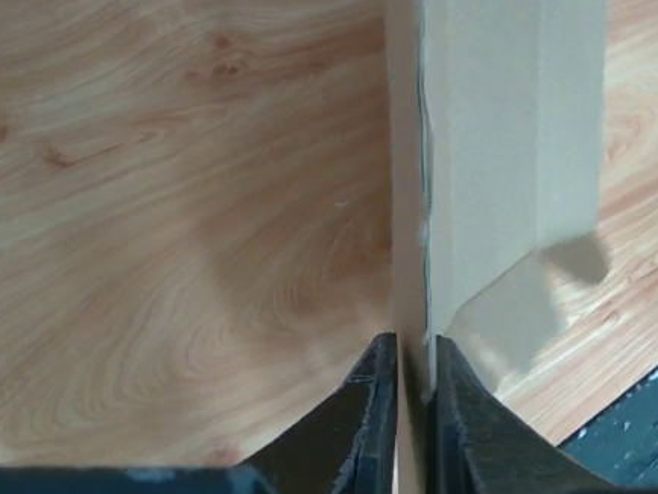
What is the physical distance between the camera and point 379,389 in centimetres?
10.8

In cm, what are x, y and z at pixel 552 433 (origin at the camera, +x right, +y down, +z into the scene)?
(13.9, 11.7, 39.1)

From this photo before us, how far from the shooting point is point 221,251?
0.936 feet

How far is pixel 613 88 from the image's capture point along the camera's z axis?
380 mm

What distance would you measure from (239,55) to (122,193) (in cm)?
7.3

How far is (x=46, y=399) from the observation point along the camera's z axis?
0.858ft

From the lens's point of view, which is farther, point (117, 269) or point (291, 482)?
point (117, 269)

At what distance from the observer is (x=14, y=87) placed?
246 mm

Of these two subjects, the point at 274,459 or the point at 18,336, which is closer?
the point at 274,459

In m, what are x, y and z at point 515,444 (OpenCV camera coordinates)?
(0.024, 0.026, 0.083)

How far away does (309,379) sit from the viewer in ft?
1.019

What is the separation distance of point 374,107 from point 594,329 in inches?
8.17

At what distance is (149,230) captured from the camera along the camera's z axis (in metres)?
0.271

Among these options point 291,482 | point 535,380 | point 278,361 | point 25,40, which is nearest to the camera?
point 291,482

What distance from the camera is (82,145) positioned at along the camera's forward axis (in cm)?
25.8

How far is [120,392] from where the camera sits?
27.3 centimetres

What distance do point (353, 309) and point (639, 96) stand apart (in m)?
0.232

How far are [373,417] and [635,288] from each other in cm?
36.9

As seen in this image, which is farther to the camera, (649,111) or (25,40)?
(649,111)

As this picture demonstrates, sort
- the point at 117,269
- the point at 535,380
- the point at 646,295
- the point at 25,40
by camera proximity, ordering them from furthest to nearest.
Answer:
the point at 646,295 > the point at 535,380 > the point at 117,269 > the point at 25,40

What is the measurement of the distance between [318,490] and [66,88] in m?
0.221

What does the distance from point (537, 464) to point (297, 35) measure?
0.246 metres

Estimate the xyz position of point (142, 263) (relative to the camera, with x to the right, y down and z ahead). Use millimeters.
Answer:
(-72, 7, 272)
